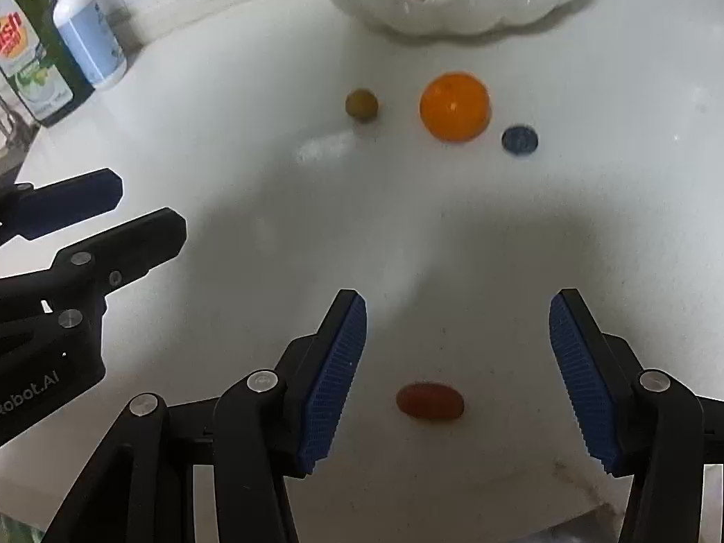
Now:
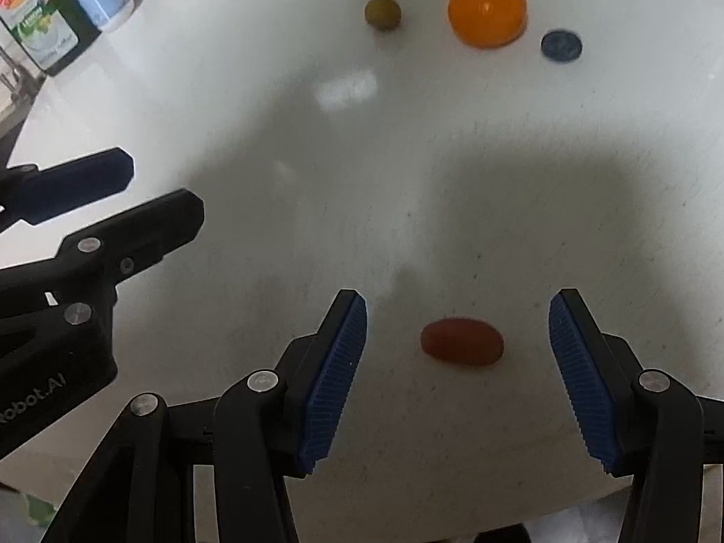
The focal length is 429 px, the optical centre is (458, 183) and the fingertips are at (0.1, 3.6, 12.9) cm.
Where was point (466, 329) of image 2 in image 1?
[434, 392]
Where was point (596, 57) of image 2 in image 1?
[555, 144]
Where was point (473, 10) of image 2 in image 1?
[441, 109]
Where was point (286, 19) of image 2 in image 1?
[273, 99]
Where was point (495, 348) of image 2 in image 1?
[458, 408]
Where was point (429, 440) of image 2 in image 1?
[405, 480]
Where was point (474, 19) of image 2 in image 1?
[442, 117]
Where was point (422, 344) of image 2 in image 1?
[397, 402]
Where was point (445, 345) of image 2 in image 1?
[416, 404]
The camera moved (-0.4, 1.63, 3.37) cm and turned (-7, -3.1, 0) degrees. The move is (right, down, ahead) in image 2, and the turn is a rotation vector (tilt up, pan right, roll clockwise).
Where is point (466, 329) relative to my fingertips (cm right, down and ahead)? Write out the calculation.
In image 1: (434, 392)
Lens distortion: too large to triangulate
Estimated depth ≈ 14.8 cm
Right of the camera ≈ 0.3 cm
Down from the camera ≈ 5.2 cm
Offset = (right, down, depth) - fingertips = (0.3, 5.2, 14.8) - (0.1, 3.6, 12.9) = (0.2, 1.6, 1.9) cm
Between the fingers? no
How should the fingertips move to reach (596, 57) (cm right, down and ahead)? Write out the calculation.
In image 1: (555, 144)
Lens distortion: too large to triangulate
Estimated depth ≈ 22.8 cm
Right of the camera ≈ 7.9 cm
Down from the camera ≈ -7.2 cm
Offset = (right, down, depth) - fingertips = (7.9, -7.2, 22.8) - (0.1, 3.6, 12.9) = (7.8, -10.8, 9.9) cm
Between the fingers? no
